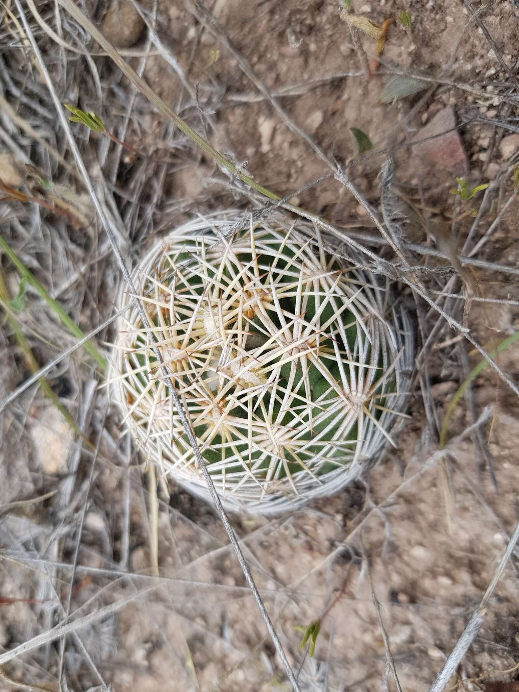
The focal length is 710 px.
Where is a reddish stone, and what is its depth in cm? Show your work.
Pixel: (441, 148)
Opposite edges: (440, 110), (441, 177)
Apparent size = sqrt((441 - 440)^2 + (177 - 110)^2) = 67 px
Physical size ≈ 1.6 cm
Distance from the camera = focal length * physical size / apparent size = 710 * 1.6 / 67 = 17.0 cm
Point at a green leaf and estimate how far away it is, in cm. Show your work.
Pixel: (402, 88)
Opposite edges: (378, 97), (429, 75)
Apparent size = sqrt((429 - 378)^2 + (97 - 75)^2) = 56 px
Physical size ≈ 1.4 cm
Distance from the camera = focal length * physical size / apparent size = 710 * 1.4 / 56 = 17.7 cm
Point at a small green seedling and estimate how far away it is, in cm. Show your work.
Pixel: (87, 118)
Opposite edges: (64, 105), (106, 130)
Apparent size = sqrt((106 - 64)^2 + (130 - 105)^2) = 49 px
Physical size ≈ 1.1 cm
Distance from the camera = focal length * physical size / apparent size = 710 * 1.1 / 49 = 15.9 cm
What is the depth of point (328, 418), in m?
0.15
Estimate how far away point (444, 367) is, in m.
0.18
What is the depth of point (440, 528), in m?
0.18
